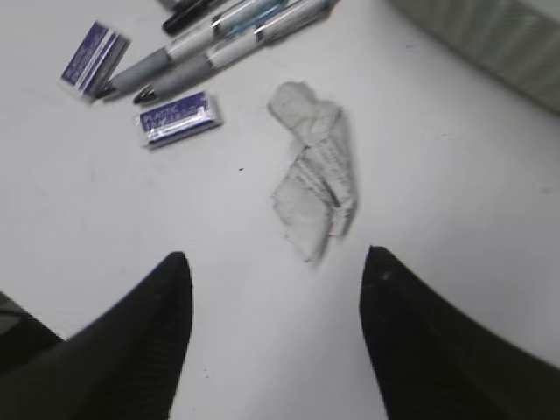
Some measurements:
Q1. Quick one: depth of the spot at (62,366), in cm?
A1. 6.8 cm

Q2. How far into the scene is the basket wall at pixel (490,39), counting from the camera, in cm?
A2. 19.5 cm

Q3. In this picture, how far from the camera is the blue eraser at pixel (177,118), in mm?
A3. 251 mm

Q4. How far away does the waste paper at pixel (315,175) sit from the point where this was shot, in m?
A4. 0.237 m

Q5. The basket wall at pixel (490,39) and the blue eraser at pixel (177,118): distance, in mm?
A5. 167 mm

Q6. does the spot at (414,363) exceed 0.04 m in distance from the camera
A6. Yes

